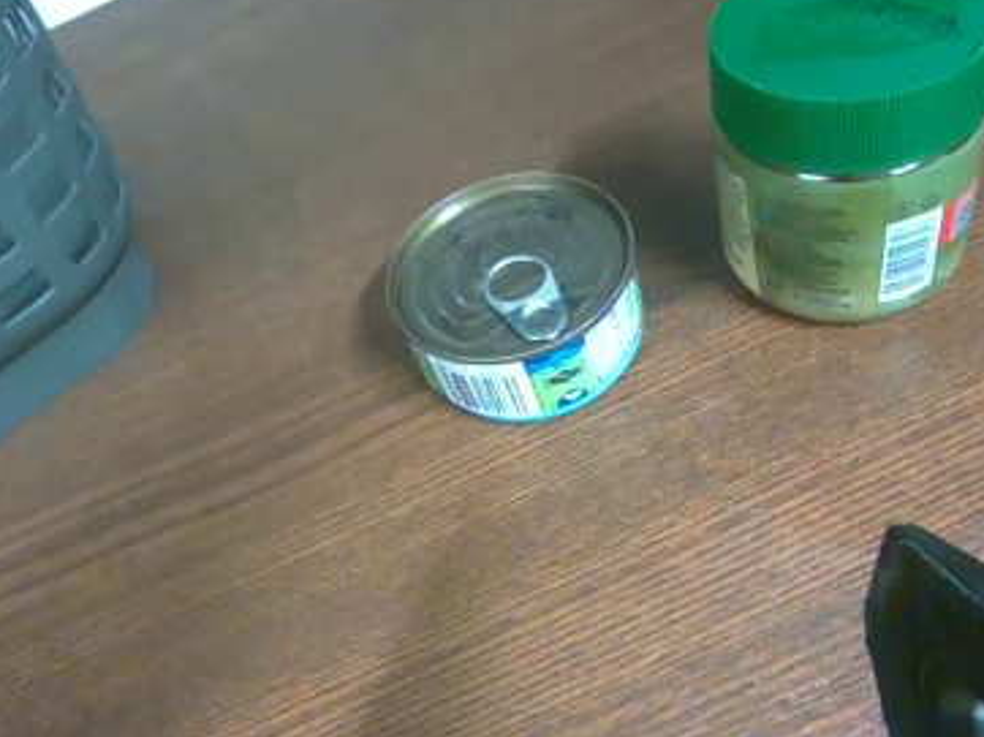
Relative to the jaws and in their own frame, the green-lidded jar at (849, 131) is 4.1 inches to the right, 0.3 inches up and 5.3 inches forward.
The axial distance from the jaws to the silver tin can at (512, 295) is 6.3 inches.
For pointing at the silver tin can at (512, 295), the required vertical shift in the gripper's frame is down.
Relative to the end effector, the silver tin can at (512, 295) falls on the right.
